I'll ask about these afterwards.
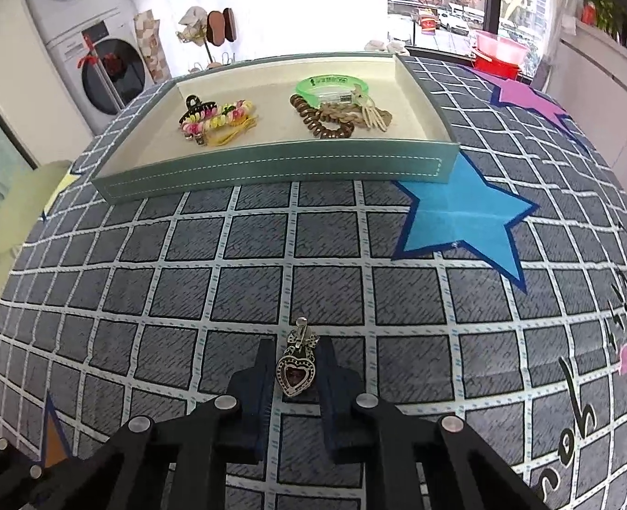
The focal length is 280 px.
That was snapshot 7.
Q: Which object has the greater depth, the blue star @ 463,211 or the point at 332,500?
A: The blue star @ 463,211.
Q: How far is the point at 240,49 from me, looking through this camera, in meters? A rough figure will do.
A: 1.45 metres.
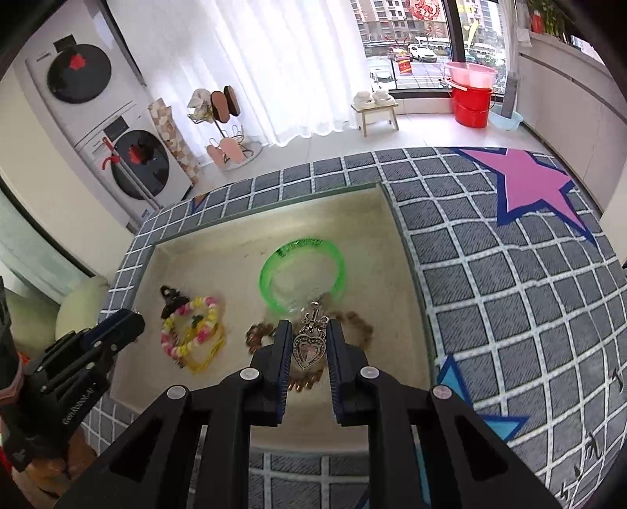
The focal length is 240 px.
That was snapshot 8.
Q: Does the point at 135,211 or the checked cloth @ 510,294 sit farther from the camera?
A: The point at 135,211.
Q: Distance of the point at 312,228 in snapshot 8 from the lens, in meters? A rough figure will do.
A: 0.24 metres.
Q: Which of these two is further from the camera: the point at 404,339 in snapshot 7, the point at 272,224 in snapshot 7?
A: The point at 272,224 in snapshot 7.
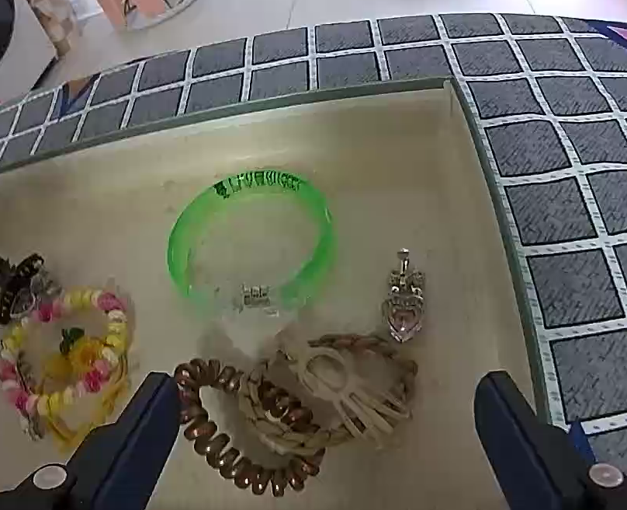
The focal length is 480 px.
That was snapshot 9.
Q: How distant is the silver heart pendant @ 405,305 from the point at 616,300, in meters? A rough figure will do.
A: 0.09 metres.
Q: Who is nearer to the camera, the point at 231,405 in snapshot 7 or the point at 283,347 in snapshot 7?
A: The point at 231,405 in snapshot 7.
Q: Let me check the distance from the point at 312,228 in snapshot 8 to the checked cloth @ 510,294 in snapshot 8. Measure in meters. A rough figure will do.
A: 0.19 metres.
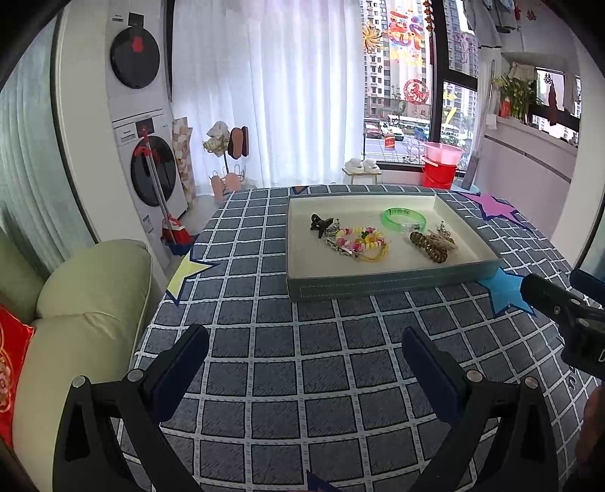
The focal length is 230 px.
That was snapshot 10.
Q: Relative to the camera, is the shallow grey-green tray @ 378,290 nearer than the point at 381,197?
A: Yes.
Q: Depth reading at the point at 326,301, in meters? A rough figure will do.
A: 0.25 metres.
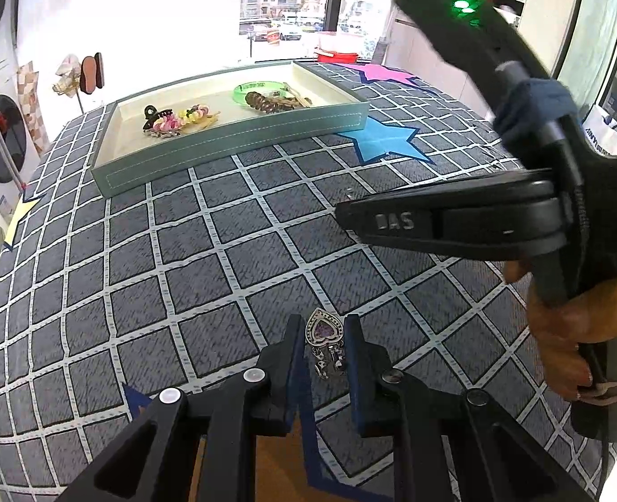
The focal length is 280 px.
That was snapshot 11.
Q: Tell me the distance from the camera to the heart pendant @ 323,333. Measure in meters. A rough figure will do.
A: 0.12 metres.
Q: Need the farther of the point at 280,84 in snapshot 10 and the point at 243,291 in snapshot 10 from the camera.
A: The point at 280,84 in snapshot 10.
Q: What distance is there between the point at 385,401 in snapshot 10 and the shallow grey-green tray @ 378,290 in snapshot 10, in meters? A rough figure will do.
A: 0.12 metres.
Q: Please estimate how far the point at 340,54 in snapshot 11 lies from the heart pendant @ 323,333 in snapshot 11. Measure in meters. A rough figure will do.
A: 2.01 metres.
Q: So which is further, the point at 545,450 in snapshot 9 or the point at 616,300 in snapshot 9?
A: The point at 616,300 in snapshot 9.
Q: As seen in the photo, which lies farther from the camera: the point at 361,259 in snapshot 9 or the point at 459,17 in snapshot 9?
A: The point at 459,17 in snapshot 9.
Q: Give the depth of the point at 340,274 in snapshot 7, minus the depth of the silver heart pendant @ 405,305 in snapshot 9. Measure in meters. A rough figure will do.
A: -0.03 metres.
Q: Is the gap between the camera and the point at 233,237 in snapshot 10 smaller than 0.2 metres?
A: No.
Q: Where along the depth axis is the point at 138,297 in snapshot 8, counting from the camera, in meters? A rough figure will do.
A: 0.24 metres.
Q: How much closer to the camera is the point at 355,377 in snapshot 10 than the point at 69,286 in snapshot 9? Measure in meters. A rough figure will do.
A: 0.05 metres.
